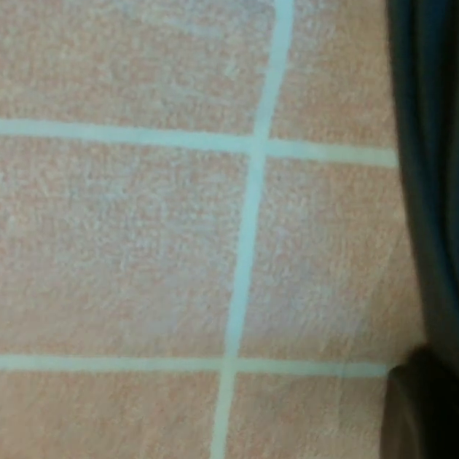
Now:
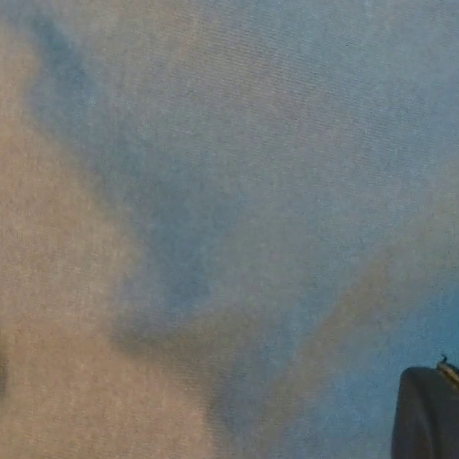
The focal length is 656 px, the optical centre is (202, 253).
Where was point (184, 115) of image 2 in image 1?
out of view
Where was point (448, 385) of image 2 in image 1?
on the gripper
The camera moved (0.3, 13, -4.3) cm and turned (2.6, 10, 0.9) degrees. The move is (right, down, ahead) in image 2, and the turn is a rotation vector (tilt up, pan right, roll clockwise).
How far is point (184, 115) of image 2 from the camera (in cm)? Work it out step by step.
Match in image 1: out of view, so can't triangulate
Estimated depth: about 15.1 cm
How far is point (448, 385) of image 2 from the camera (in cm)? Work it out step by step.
Match in image 1: it moves with the camera, so can't triangulate
Estimated depth: about 10.6 cm
